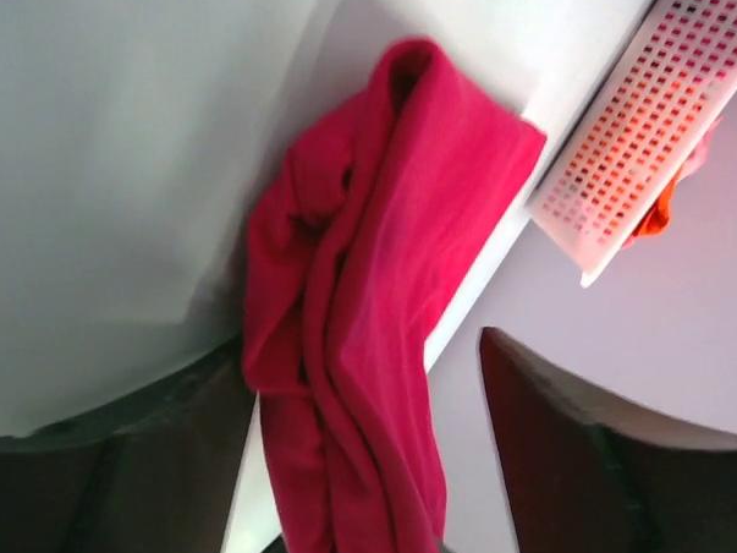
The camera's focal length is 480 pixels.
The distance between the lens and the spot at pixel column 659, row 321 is 69 cm.
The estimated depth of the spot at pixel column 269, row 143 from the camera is 11 cm.
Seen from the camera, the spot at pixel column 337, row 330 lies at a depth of 12 cm.
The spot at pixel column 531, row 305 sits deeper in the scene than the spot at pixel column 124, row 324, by 66 cm.
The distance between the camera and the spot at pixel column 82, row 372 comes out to 10 cm.
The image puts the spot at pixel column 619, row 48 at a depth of 45 cm.
